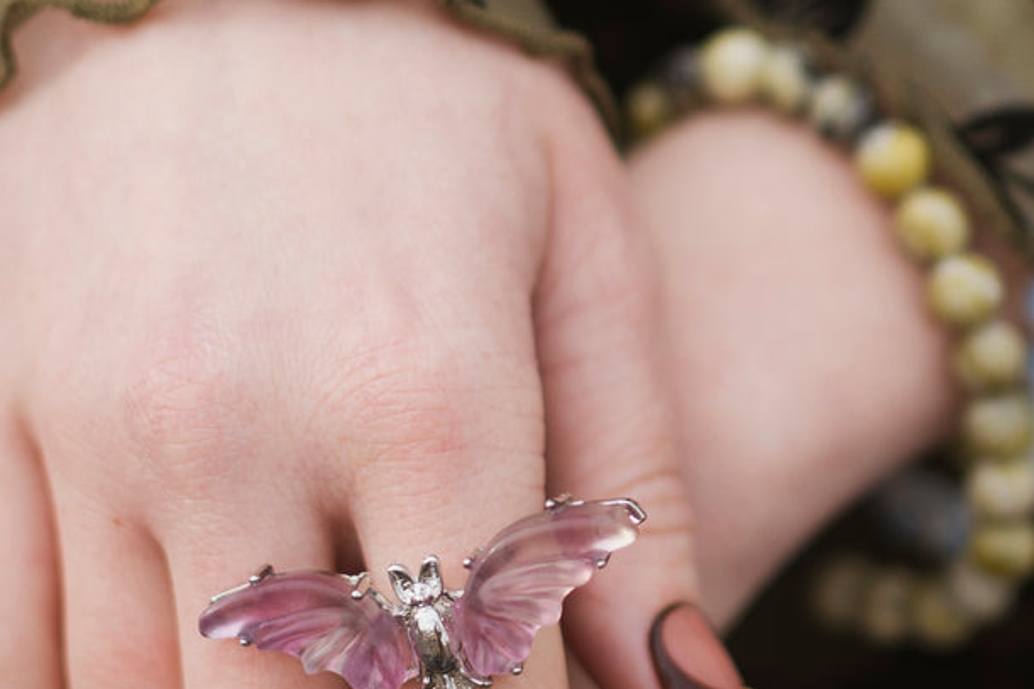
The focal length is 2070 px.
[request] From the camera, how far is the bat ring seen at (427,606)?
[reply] 20.8 cm
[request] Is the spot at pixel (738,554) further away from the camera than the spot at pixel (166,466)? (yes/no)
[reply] Yes
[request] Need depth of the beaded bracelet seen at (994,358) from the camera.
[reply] 24.9 cm
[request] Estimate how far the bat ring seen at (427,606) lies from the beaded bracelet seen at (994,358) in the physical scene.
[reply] 8.2 cm
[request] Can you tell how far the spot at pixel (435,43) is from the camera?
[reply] 22.6 cm
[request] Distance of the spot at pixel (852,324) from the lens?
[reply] 25.1 cm
